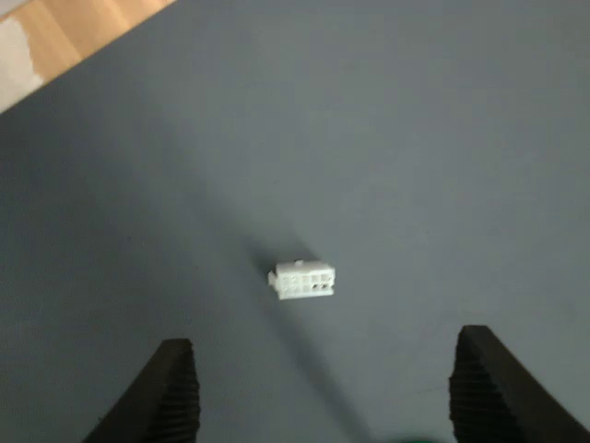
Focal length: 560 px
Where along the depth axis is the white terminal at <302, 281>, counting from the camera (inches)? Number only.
9.9
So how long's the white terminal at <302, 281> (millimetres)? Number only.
33
